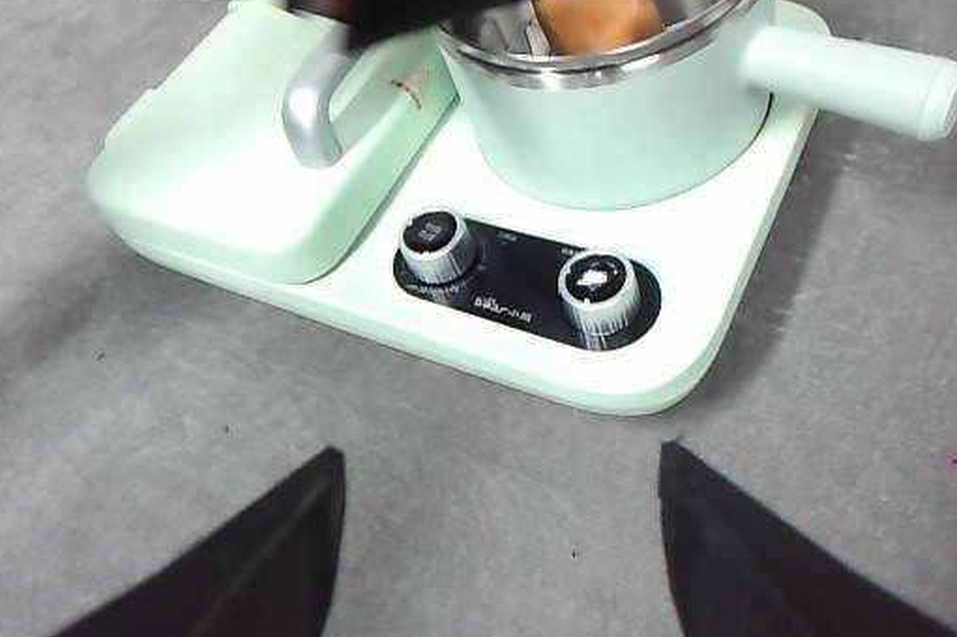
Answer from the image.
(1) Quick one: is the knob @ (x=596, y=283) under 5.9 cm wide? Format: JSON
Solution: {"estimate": true}
